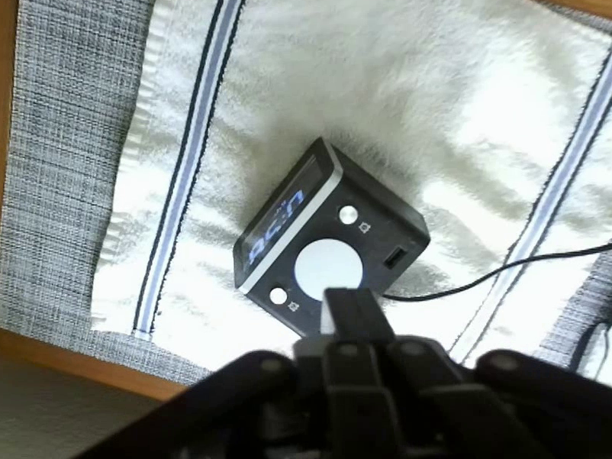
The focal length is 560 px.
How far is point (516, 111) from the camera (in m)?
0.336
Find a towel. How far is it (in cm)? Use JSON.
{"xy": [486, 101], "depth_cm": 33.5}
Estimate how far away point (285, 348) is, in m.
0.420
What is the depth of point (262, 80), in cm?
35.1
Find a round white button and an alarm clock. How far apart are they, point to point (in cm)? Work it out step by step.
Round white button: at (326, 263), depth ≈ 31.9 cm
Alarm clock: at (336, 234), depth ≈ 31.5 cm
Difference across the image ≈ 1.7 cm
Depth difference = 31.9 − 31.5 = 0.4 cm
Straight-line distance = √(difference across the image² + depth difference²) = √(1.7² + 0.4²) = 1.7 cm
